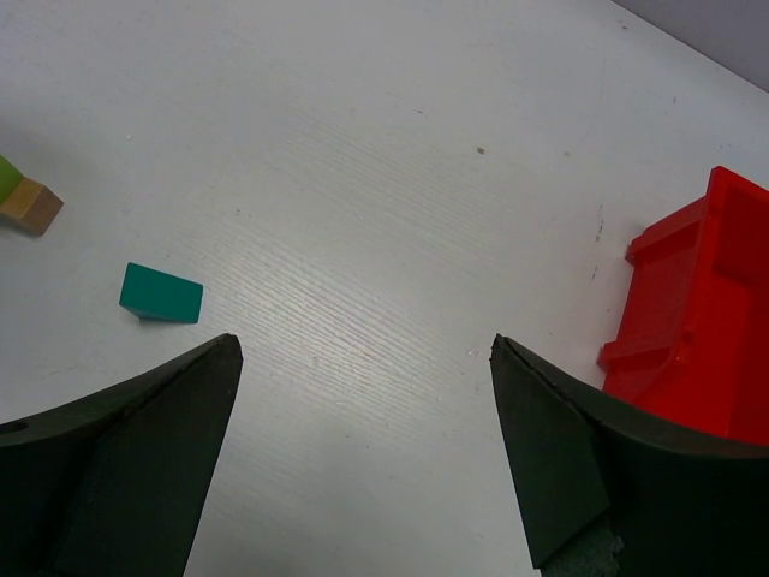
Operator: When the teal block seen at (x=156, y=295) is spotted after the lime-green block seen at (x=12, y=177) during a straight side-to-side glance across the photo, toward which side, left or right, is the glance moving?
Robot: right
Operator: Suppose two grippers wait at opposite side edges of the image. Which one, right or left, has the longer reach to the lime-green block seen at (x=12, y=177)?
Robot: right
Operator: If the teal block seen at (x=156, y=295) were mistakenly moved to exactly where the tan base block seen at (x=30, y=204) is, would it shift to the right or left?
Robot: left
